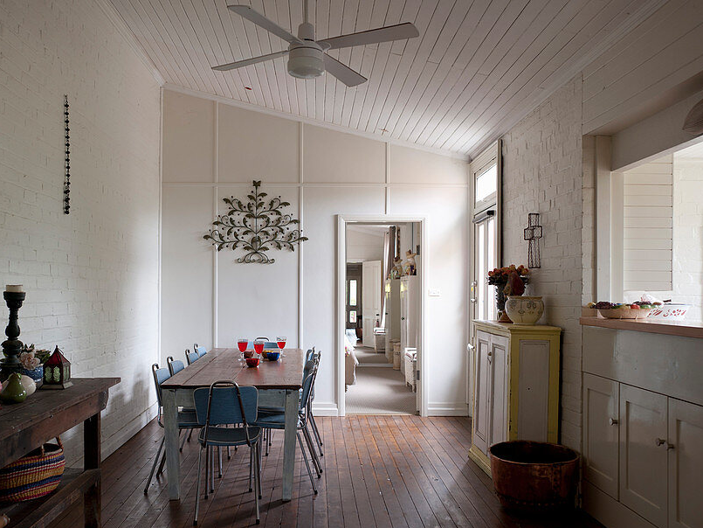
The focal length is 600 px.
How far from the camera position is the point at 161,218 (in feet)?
22.1

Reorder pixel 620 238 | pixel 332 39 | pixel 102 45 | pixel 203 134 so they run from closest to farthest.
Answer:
1. pixel 332 39
2. pixel 620 238
3. pixel 102 45
4. pixel 203 134

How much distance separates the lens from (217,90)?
6621mm

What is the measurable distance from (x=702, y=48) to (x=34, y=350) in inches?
153

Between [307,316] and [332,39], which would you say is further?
[307,316]

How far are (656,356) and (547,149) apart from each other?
2.03 meters

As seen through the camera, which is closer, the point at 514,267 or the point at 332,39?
the point at 332,39

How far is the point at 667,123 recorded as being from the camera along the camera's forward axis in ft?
11.6

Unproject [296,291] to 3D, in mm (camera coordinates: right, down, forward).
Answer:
(-636, 318, 6879)

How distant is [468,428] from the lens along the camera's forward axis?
20.8ft

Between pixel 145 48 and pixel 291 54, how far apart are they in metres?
3.05

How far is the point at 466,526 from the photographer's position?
363 cm

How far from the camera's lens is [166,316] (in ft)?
22.2

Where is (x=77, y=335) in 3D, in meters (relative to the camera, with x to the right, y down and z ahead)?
(-2.04, 0.53, 4.33)

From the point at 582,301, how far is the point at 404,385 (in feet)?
16.8

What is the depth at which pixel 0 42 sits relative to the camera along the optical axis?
327cm

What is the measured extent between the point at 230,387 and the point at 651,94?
9.53 feet

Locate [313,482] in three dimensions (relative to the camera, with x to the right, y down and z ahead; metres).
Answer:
(-0.28, 1.58, 4.30)

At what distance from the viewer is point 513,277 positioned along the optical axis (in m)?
4.93

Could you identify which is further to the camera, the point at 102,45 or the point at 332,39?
the point at 102,45

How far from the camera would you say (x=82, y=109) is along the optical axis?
4.51 meters

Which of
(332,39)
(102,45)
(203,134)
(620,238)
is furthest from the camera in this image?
(203,134)

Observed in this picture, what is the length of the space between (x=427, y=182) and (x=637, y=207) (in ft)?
10.3
